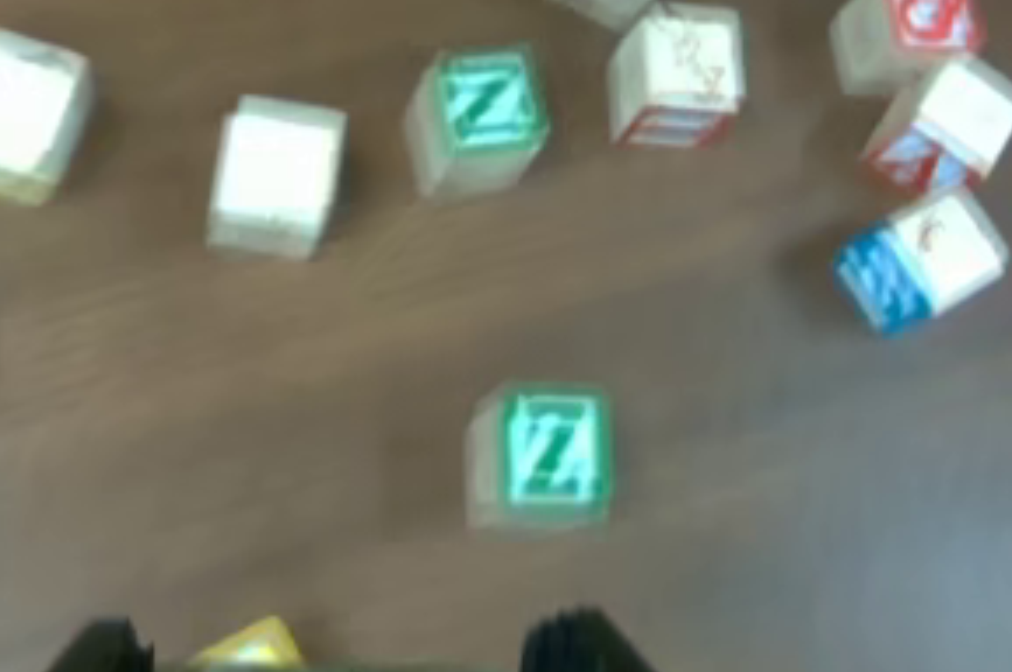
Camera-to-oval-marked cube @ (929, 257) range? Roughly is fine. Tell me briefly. The oval-marked cube @ (929, 257) sits about 33 centimeters away.
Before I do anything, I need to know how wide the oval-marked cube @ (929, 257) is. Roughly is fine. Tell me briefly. The oval-marked cube @ (929, 257): about 3 centimeters.
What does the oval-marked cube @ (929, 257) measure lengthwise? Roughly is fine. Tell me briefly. Probably 4 centimeters.
